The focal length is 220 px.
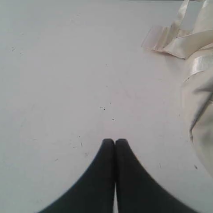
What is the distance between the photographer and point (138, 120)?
0.308 metres

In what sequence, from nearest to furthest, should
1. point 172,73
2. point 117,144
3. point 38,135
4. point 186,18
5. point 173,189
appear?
1. point 117,144
2. point 173,189
3. point 38,135
4. point 172,73
5. point 186,18

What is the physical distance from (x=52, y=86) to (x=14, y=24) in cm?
27.3

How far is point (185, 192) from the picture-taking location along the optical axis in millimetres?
238

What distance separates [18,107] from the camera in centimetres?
33.2

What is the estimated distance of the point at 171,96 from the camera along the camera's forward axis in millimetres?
343

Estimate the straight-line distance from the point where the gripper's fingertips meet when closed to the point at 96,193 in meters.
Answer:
0.051

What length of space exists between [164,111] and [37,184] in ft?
0.634

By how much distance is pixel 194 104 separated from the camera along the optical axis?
10.19 inches

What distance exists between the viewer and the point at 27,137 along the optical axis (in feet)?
0.965

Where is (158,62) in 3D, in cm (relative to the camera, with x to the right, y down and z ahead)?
(9.8, -8.3, 40.9)

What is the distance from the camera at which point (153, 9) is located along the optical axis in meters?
0.578

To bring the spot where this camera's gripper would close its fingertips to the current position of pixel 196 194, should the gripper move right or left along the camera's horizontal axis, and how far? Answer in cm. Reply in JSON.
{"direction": "right", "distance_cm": 9.1}

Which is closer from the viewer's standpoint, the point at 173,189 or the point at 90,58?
the point at 173,189

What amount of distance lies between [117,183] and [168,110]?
0.806 ft

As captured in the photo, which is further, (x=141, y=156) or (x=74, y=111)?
(x=74, y=111)

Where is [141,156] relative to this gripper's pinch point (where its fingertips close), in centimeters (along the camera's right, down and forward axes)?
(3.8, 3.5, 14.8)

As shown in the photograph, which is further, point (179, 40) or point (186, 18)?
point (186, 18)

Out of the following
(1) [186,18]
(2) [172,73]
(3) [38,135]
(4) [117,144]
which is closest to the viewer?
(4) [117,144]

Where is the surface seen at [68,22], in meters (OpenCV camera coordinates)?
(-0.095, -0.207, 0.537)

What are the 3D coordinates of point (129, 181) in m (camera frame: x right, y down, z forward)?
(0.008, 0.026, 0.078)

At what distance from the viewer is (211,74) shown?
24.9cm

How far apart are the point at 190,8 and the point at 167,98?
320 mm

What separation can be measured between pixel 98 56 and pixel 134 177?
14.59 inches

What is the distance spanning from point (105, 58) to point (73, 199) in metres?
0.376

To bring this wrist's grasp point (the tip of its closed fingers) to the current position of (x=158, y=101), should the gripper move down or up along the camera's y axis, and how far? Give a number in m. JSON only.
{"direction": "up", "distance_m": 0.034}

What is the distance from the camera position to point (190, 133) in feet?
0.835
